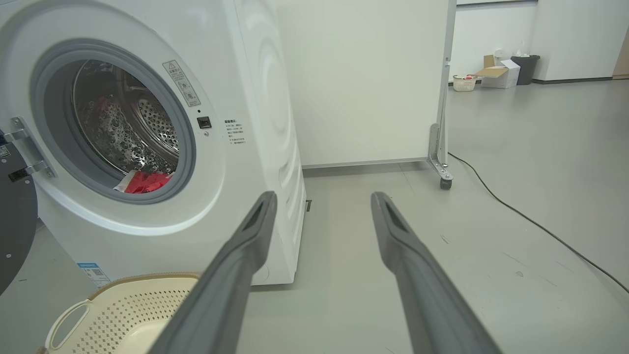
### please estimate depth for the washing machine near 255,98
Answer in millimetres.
441mm

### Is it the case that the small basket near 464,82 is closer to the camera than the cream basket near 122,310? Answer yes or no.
No

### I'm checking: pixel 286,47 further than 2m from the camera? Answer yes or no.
No

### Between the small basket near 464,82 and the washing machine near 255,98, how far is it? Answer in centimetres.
281.3cm

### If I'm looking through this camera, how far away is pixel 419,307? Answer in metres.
0.068m

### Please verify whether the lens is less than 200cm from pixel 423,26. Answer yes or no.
Yes

